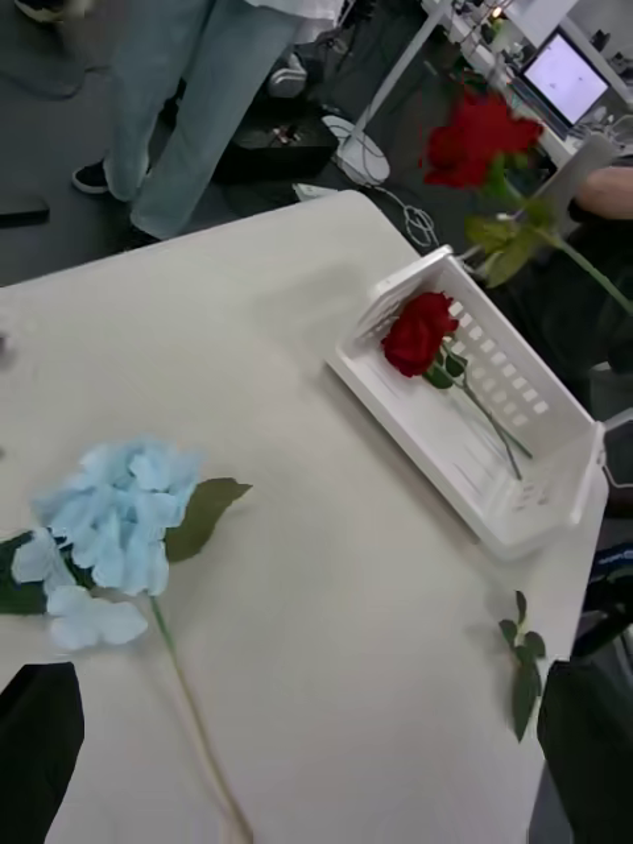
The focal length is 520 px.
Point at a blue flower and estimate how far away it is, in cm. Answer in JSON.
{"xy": [78, 620], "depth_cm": 32.6}
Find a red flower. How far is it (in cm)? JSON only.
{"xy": [416, 338], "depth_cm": 70.7}
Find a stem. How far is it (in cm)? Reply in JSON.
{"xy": [216, 769], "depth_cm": 38.2}
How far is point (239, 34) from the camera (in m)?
1.198
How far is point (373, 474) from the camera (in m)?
0.621
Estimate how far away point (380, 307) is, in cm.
65.2
